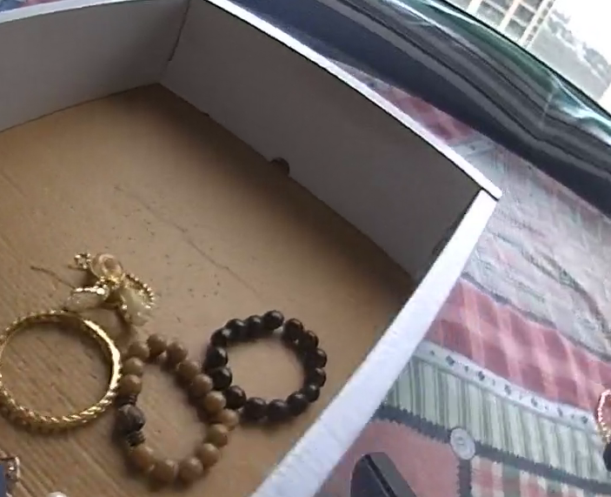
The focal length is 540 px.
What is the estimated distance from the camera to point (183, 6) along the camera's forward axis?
0.42 m

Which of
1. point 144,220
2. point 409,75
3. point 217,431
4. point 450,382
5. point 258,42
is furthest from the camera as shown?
point 409,75

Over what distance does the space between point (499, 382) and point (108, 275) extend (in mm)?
303

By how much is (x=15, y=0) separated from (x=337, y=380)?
543 mm

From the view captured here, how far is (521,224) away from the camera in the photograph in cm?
61.3

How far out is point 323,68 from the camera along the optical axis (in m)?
0.40

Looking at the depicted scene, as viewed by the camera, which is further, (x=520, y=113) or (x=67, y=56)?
(x=520, y=113)

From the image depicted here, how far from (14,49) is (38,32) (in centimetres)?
2.1

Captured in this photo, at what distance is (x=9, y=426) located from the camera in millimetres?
208

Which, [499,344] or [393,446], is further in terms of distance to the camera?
[499,344]

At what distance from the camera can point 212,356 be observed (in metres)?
0.28

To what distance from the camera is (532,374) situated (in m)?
0.43

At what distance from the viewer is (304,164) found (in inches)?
17.39

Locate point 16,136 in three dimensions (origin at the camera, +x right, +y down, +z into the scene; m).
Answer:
(-0.205, -0.088, 0.345)

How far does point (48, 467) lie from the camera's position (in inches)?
8.06

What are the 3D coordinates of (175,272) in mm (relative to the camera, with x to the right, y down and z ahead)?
(-80, 14, 322)

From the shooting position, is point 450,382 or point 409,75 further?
point 409,75

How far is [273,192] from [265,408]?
0.20 meters

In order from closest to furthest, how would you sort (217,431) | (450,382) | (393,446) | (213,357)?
(217,431), (213,357), (393,446), (450,382)

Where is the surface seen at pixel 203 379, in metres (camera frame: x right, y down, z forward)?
(-0.052, 0.067, 0.269)

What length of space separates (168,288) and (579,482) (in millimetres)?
354

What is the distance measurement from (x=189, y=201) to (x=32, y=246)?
0.395 feet

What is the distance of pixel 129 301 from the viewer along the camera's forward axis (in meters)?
0.27
